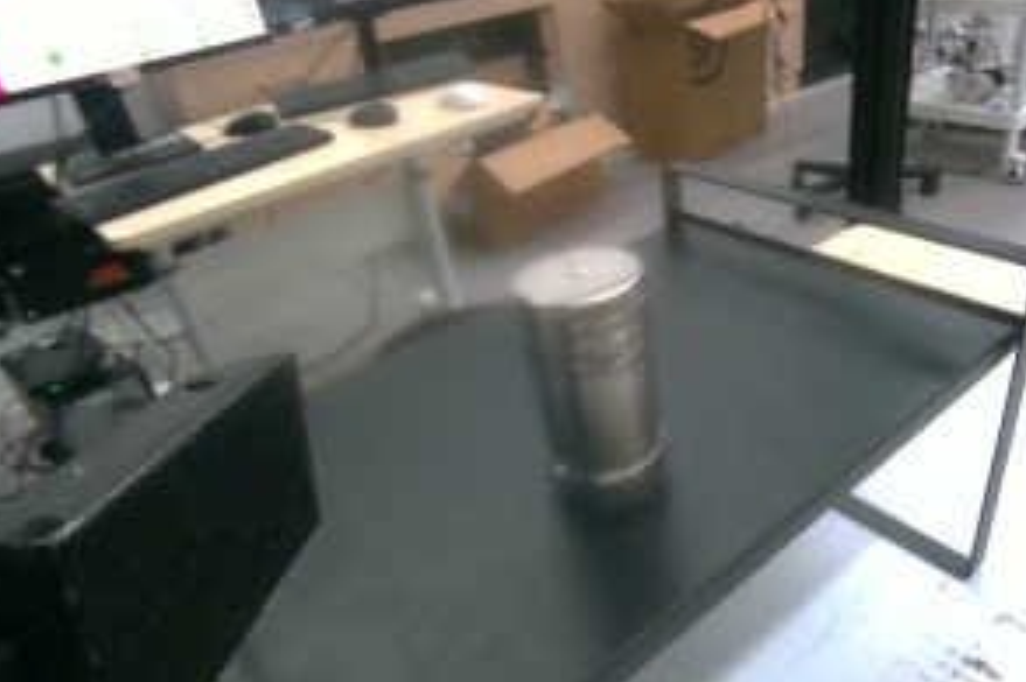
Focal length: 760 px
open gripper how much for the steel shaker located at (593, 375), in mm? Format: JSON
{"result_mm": 37}
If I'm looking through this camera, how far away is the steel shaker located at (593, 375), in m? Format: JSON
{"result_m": 0.227}
